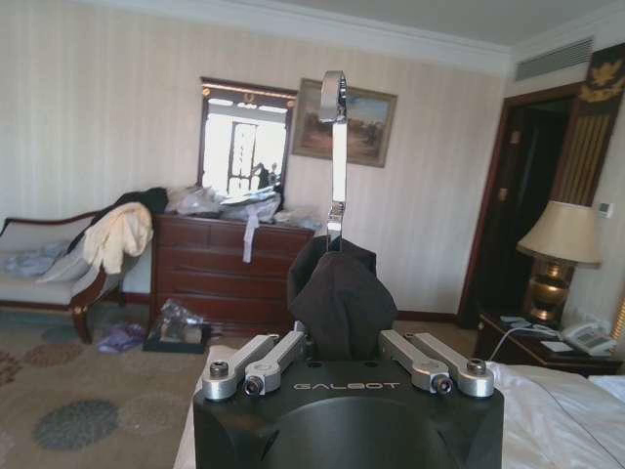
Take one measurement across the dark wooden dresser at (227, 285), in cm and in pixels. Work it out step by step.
True span ≈ 82.8 cm
Edges: (223, 328), (234, 222)
Apparent span = √((234 - 223)² + (328 - 222)²) = 107 px
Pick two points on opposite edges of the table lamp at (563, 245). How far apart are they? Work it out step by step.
True span ≈ 58.6 cm
Edges: (530, 293), (590, 208)
Apparent span = √((590 - 530)² + (293 - 208)²) = 104 px
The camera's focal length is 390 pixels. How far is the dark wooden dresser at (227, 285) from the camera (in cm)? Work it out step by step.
Depth = focal length · true span / apparent span = 390 · 82.8 / 107 = 301.8 cm
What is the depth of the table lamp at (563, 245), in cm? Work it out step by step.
Depth = focal length · true span / apparent span = 390 · 58.6 / 104 = 219.8 cm
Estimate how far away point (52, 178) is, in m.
3.033
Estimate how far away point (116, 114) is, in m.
2.994
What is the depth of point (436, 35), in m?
3.137
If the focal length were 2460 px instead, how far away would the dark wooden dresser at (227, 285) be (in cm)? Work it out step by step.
Depth = focal length · true span / apparent span = 2460 · 82.8 / 107 = 1903.6 cm
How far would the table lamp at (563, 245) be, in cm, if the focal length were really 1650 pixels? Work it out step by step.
Depth = focal length · true span / apparent span = 1650 · 58.6 / 104 = 929.7 cm
